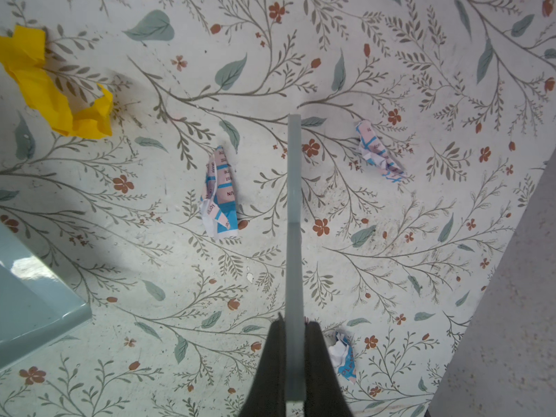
How far away does the surface at column 136, row 20 sit from the point where this was shot (inches)? No need to be exact. Reply in plain English.
The camera is separated from the surface at column 136, row 20 by 7 inches.
Depth to the surface at column 264, row 332, please. (Unit: inches) No need to be exact. Reply in plain English.
Seen from the camera, the surface at column 264, row 332 lies at a depth of 10 inches.
Say the depth of the surface at column 391, row 361. (Unit: inches) No need to be exact. Reply in plain English.
From the look of it, the surface at column 391, row 361 is 12 inches from the camera.
So which is further, the surface at column 390, row 255 or the surface at column 400, row 21? Reply in plain English.
For the surface at column 390, row 255 versus the surface at column 400, row 21, the deeper object is the surface at column 390, row 255.
Report the depth value at the surface at column 161, row 319. (Unit: inches) No need to be exact. Reply in plain English.
The depth of the surface at column 161, row 319 is 9 inches.
depth from camera for the surface at column 226, row 212
(Unit: inches) No need to be exact. Reply in plain English.
The range from the camera to the surface at column 226, row 212 is 8 inches.
